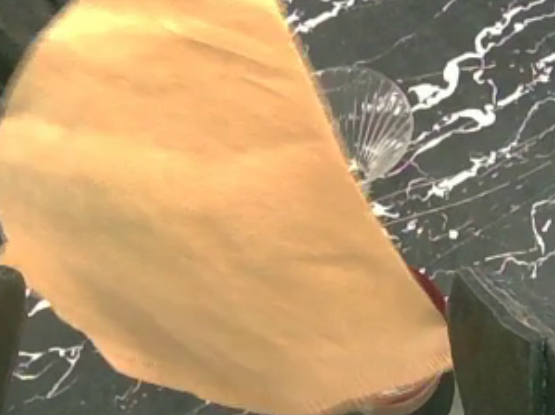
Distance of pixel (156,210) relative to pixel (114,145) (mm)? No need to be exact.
15 mm
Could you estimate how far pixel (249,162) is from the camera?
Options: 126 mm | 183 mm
126 mm
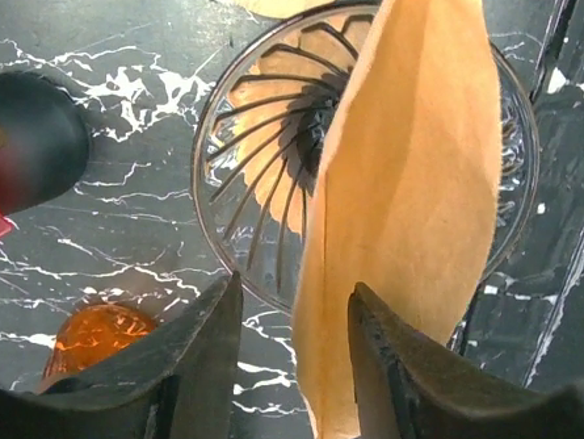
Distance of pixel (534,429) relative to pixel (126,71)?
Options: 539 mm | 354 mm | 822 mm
354 mm
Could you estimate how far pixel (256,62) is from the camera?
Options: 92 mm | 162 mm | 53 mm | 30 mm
162 mm
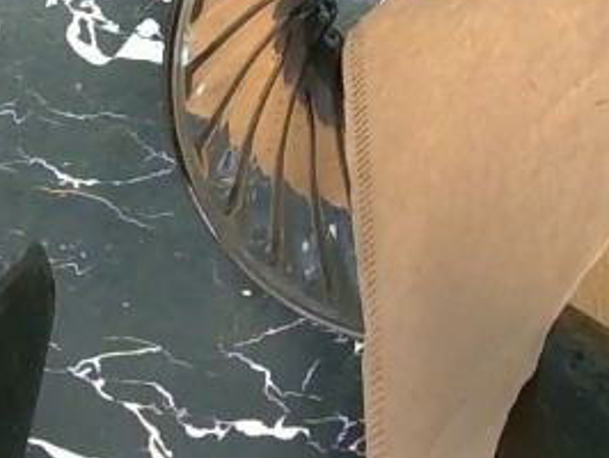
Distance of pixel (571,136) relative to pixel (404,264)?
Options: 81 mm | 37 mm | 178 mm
37 mm
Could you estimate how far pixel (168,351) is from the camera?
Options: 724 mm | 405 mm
405 mm
